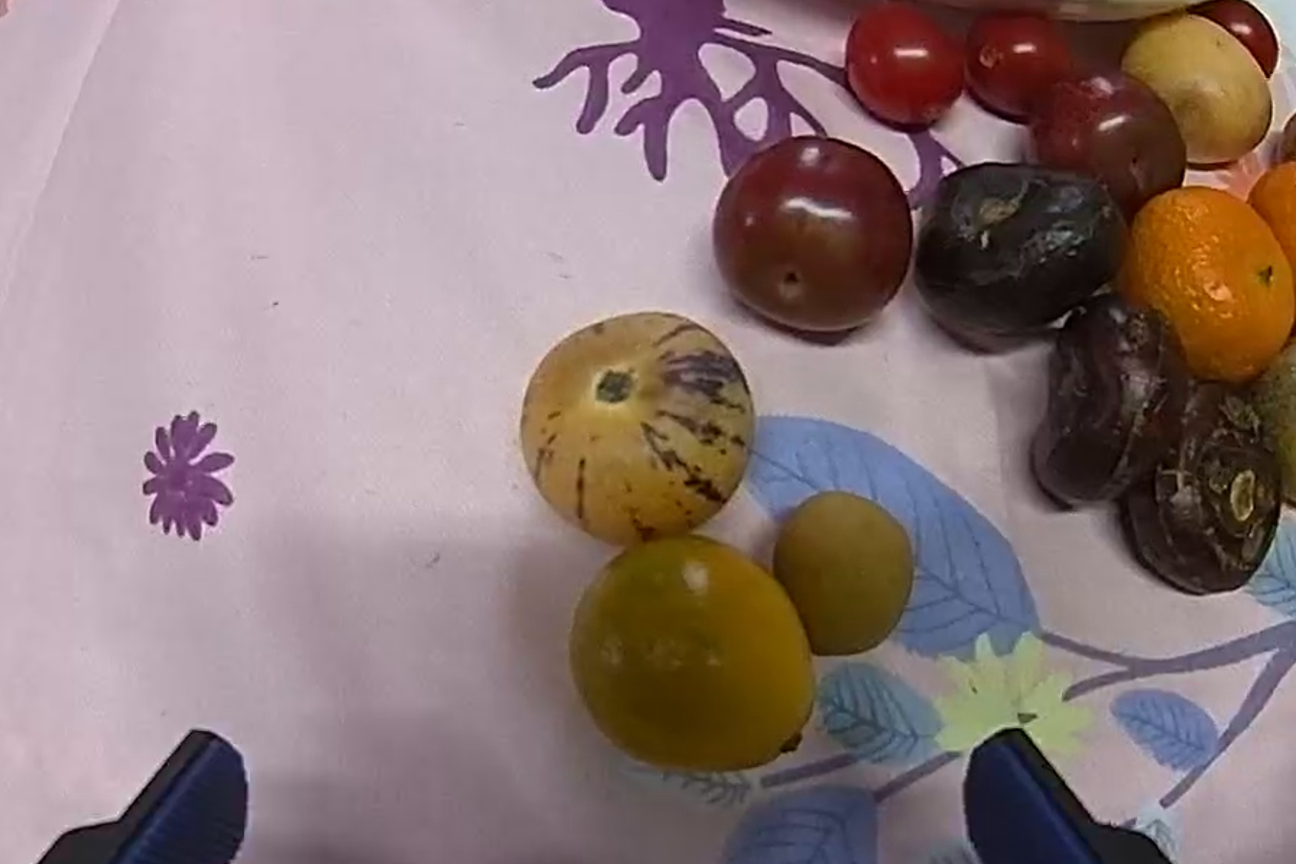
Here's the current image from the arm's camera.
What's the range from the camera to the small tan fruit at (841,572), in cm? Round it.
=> 15 cm.
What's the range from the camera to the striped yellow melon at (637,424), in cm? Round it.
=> 15 cm.
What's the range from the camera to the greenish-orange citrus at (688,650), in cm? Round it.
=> 13 cm.
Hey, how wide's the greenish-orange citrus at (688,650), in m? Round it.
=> 0.04 m.
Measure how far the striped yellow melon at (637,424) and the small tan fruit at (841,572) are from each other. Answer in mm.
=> 43 mm.
